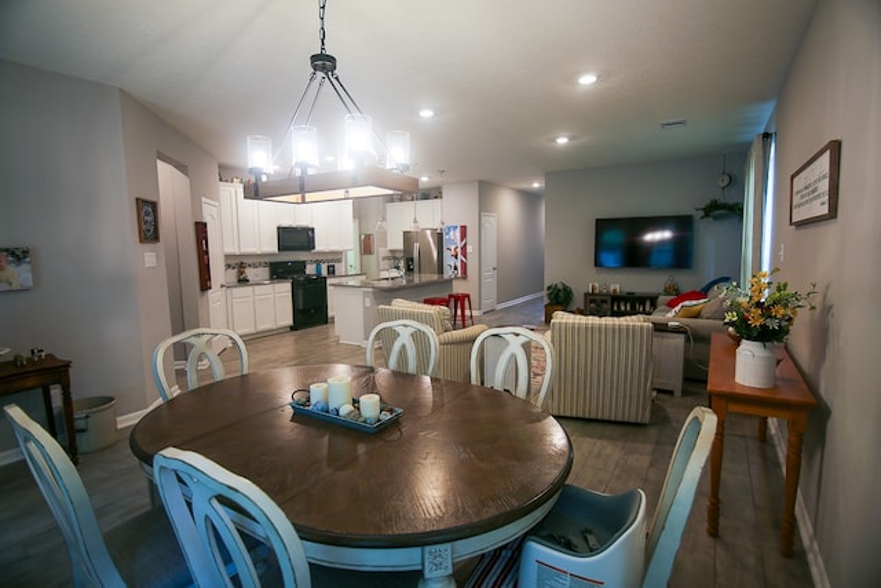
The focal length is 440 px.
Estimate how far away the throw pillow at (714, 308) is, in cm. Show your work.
Edge pixels: (703, 309), (725, 308)
Actual size: about 21.3 cm
Size in the image = sqrt((725 - 703)^2 + (309 - 308)^2) = 22 px
Depth = focal length * actual size / size in the image = 440 * 21.3 / 22 = 426.0 cm
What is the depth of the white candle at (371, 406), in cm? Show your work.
Edge pixels: (370, 393), (370, 422)
Actual size: about 11.1 cm
Size in the image = 422 - 393 = 29 px
Depth = focal length * actual size / size in the image = 440 * 11.1 / 29 = 168.4 cm
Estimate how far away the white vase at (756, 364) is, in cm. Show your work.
Edge pixels: (755, 341), (755, 388)
Actual size: about 21.7 cm
Size in the image = 388 - 341 = 47 px
Depth = focal length * actual size / size in the image = 440 * 21.7 / 47 = 203.1 cm
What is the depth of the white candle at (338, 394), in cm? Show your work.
Edge pixels: (339, 375), (339, 409)
Actual size: about 13.3 cm
Size in the image = 409 - 375 = 34 px
Depth = focal length * actual size / size in the image = 440 * 13.3 / 34 = 172.1 cm
